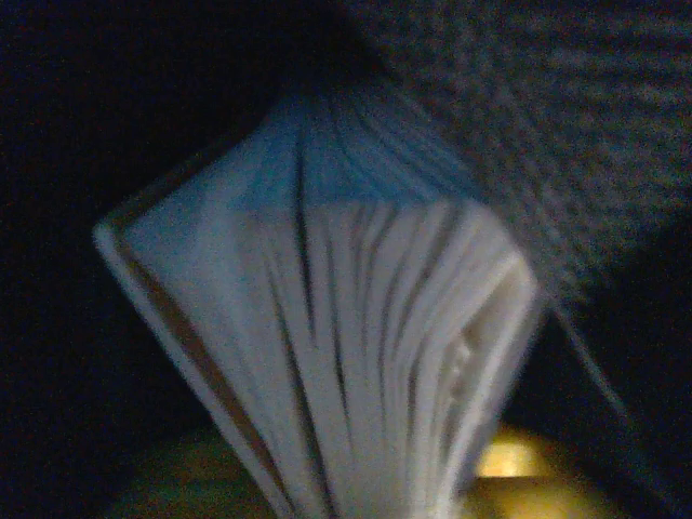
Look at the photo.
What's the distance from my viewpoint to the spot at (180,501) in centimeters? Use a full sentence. From the viewpoint of this photo, the spot at (180,501) is 5.9cm away.
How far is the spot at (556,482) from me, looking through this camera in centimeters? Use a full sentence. The estimated depth of the spot at (556,482) from the camera is 6.1cm.
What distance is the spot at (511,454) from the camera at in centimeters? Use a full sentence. From the lens, the spot at (511,454) is about 7.1cm away.
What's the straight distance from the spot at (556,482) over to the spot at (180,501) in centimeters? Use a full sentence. From the spot at (556,482) to the spot at (180,501) it is 5.4cm.
